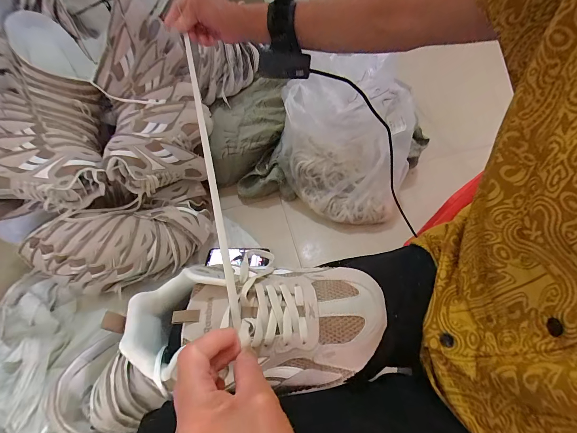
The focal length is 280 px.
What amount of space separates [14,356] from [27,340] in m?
0.05

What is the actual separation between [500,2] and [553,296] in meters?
0.23

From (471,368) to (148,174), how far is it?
2.195 feet

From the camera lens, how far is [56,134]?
0.61 metres

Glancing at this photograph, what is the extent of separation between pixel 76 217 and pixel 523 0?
2.663ft

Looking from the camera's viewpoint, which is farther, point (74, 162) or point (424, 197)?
point (424, 197)

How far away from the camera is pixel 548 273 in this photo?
0.668ft

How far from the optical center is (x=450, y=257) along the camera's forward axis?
312mm

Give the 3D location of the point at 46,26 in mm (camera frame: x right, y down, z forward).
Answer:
(-612, -482, 707)

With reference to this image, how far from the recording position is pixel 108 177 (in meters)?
0.65

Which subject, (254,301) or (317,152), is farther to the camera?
(317,152)

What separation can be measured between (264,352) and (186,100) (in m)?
0.69

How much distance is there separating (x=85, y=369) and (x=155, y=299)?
1.419ft

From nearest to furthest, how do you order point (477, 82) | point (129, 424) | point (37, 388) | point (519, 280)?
point (519, 280), point (129, 424), point (37, 388), point (477, 82)

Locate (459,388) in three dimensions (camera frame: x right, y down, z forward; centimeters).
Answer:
(16.0, 16.0, 26.1)

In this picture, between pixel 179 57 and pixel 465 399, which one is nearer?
pixel 465 399

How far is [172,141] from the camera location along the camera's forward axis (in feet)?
2.22

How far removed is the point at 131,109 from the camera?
0.66m

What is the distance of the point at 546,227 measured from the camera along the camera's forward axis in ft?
0.64

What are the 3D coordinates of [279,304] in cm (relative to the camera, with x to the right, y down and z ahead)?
(-0.9, 8.5, 26.9)

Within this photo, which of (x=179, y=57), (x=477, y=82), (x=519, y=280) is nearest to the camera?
(x=519, y=280)

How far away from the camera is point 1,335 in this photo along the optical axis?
2.151 feet

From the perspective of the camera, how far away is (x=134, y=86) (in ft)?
2.19
